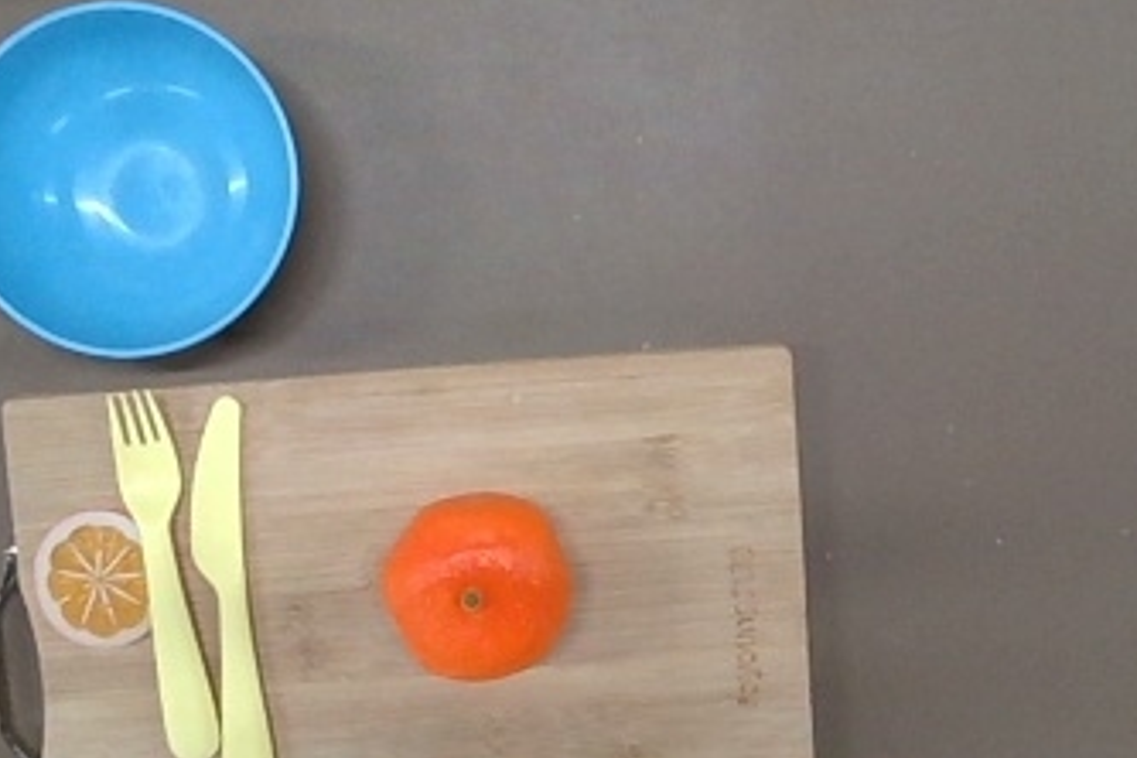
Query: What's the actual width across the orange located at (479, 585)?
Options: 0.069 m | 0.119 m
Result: 0.069 m
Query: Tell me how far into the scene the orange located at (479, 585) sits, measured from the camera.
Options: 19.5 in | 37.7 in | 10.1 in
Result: 19.5 in
